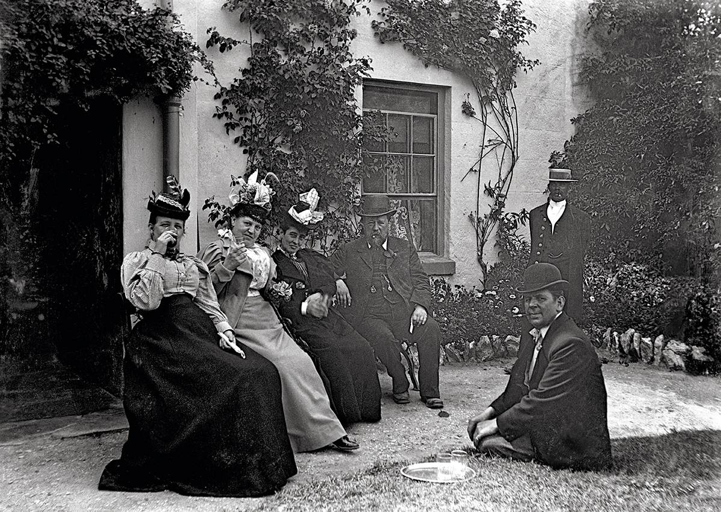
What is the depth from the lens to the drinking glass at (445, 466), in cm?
414.5
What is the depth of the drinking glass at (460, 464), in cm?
421.5
